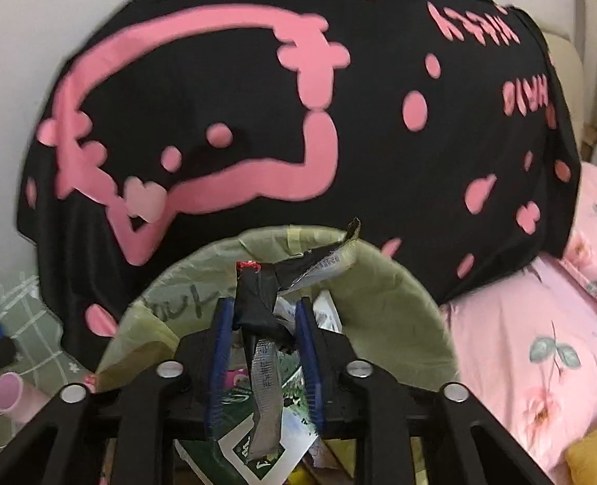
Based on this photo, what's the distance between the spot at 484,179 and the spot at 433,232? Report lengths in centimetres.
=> Best guess: 14.0 centimetres.
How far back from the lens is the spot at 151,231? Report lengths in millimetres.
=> That's 271 millimetres.
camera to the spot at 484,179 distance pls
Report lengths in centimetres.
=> Estimated at 44.9 centimetres.
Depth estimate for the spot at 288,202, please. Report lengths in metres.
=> It's roughly 0.289 metres from the lens.
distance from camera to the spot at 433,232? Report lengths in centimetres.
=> I'd say 42.7 centimetres.
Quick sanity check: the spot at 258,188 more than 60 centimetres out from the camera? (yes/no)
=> No.
